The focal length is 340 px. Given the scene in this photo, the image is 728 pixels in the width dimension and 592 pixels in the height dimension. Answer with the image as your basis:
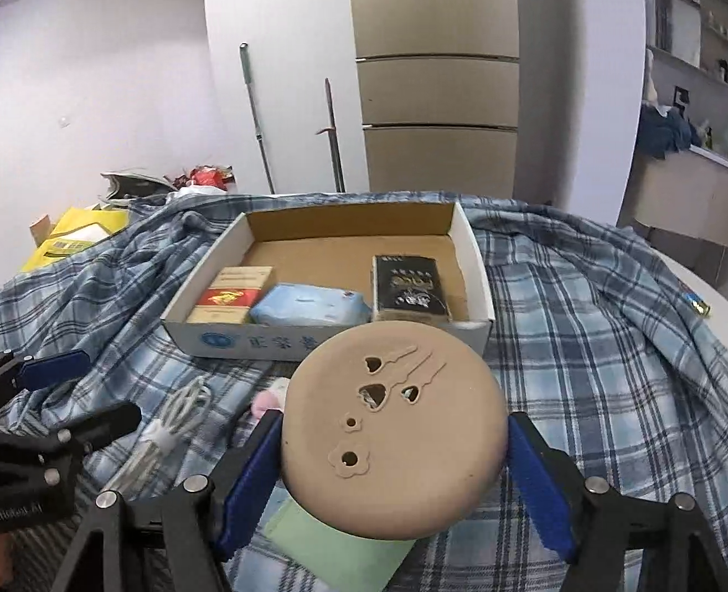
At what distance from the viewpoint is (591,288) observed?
264 mm

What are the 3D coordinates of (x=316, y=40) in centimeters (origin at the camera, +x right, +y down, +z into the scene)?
(-25.4, -123.0, 128.3)

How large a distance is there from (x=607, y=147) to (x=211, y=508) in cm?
138.8

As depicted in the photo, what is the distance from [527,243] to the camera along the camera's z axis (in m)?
0.334

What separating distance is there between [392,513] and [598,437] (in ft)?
0.528

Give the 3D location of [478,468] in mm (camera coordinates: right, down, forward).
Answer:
(33, 50, 86)

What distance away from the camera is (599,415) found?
0.172 metres

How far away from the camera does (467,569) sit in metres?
0.119

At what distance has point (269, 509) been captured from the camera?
0.155 metres

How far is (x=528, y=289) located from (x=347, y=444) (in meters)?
0.240

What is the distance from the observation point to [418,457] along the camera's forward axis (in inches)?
3.60

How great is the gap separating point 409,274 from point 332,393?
145 millimetres

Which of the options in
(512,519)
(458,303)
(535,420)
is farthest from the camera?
(458,303)

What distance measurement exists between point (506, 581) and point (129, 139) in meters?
3.259

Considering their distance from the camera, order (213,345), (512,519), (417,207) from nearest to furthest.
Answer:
(512,519), (213,345), (417,207)

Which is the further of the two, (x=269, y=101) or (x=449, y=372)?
(x=269, y=101)

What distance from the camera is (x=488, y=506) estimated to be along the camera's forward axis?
144mm

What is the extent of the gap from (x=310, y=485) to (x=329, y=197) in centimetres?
42.5

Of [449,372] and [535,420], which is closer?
[449,372]

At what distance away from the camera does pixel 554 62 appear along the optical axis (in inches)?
41.01

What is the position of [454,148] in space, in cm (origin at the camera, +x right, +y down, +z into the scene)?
(29.6, -50.4, 104.8)

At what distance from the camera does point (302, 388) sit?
11.2cm
